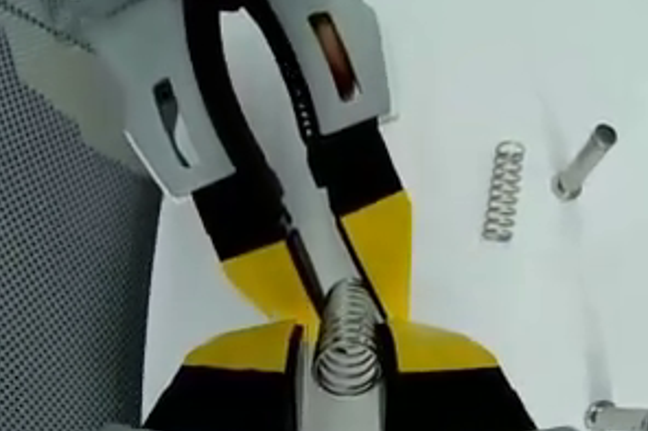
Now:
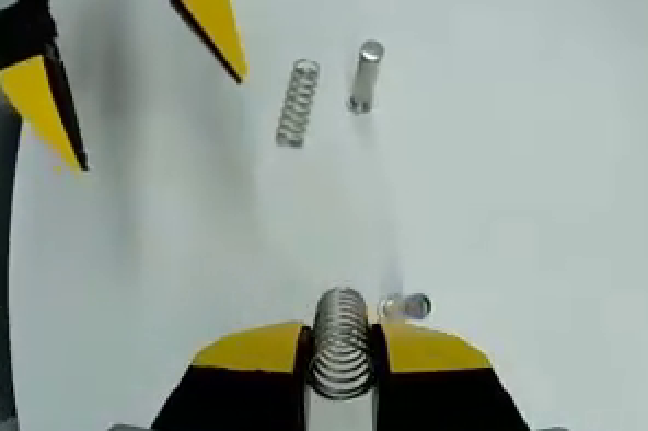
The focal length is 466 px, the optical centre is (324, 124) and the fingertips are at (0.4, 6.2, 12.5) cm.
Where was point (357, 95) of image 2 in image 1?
[567, 179]
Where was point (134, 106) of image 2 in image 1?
[306, 187]
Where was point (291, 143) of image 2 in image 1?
[500, 238]
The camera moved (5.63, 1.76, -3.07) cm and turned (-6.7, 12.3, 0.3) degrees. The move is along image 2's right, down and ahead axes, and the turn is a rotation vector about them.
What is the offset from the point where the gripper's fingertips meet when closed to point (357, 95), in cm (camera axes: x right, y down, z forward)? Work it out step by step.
In image 1: (567, 179)
Lens distortion: too large to triangulate
Depth ~ 26.5 cm
Right of the camera = (x - centre x) * depth / focal length = (357 - 324) * 26.5 / 466 = 1.9 cm
Down from the camera = (y - centre y) * depth / focal length = (95 - 124) * 26.5 / 466 = -1.6 cm
Offset = (right, down, depth) - fingertips = (1.9, -1.6, 26.5) - (0.4, 6.2, 12.5) = (1.5, -7.8, 14.0) cm
Is that point where the fingertips would close? no
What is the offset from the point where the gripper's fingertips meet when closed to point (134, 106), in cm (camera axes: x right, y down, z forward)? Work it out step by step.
In image 1: (306, 187)
Lens distortion: too large to triangulate
Depth ~ 27.6 cm
Right of the camera ~ -11.9 cm
Down from the camera ~ -1.2 cm
Offset = (right, down, depth) - fingertips = (-11.9, -1.2, 27.6) - (0.4, 6.2, 12.5) = (-12.3, -7.4, 15.1) cm
Is that point where the fingertips would close? no
